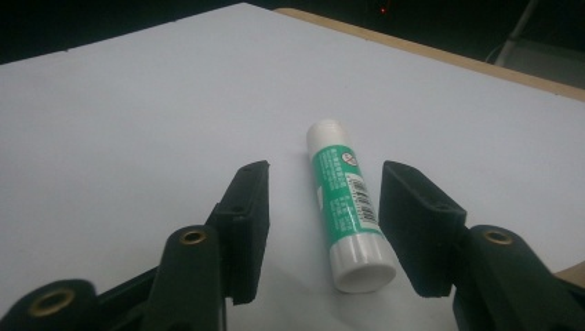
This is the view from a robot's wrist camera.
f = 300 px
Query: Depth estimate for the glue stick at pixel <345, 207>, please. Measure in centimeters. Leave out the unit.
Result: 13.2
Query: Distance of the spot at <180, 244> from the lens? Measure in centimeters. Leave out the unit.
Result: 6.3
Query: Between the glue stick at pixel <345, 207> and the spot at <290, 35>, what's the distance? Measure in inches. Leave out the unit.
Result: 11.2
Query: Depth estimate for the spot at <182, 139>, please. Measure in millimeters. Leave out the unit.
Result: 196
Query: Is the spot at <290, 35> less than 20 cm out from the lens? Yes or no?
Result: No.
